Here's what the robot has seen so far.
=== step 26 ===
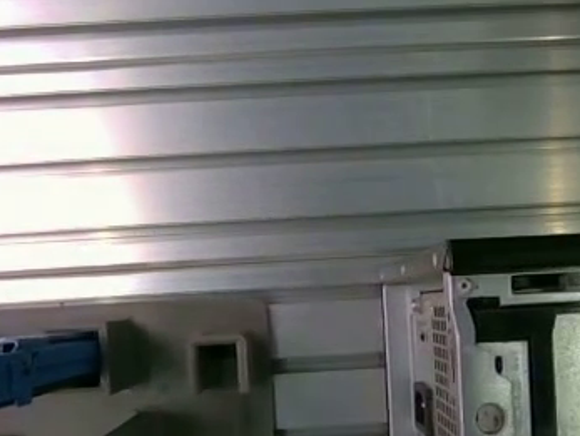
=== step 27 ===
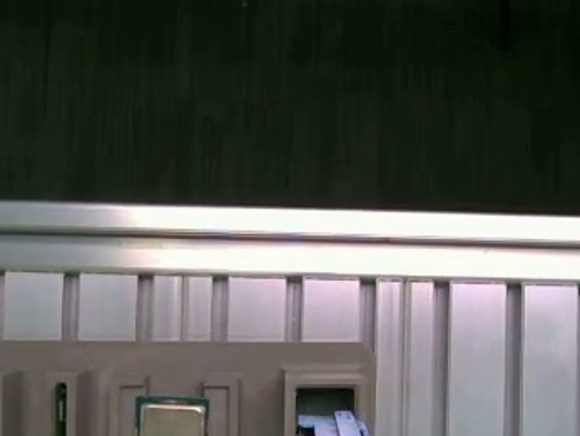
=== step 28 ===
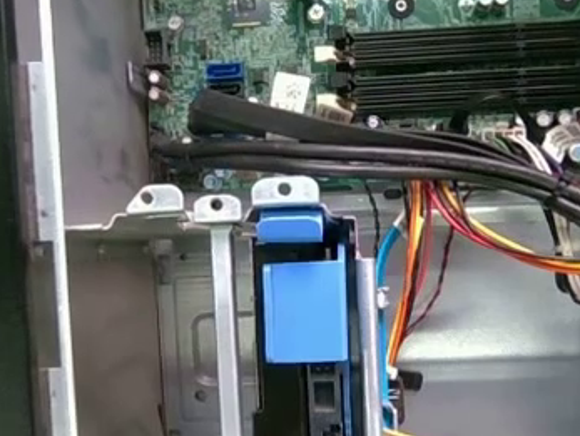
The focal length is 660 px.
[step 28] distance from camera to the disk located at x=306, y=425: 173 mm
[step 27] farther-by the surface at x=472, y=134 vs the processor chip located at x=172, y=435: 876 mm
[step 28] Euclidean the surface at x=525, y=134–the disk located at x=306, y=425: 177 mm
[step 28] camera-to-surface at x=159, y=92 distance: 311 mm
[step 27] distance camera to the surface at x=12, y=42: 1220 mm
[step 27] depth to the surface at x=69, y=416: 314 mm
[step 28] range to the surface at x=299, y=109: 245 mm
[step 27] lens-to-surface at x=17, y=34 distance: 1221 mm
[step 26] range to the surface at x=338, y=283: 374 mm
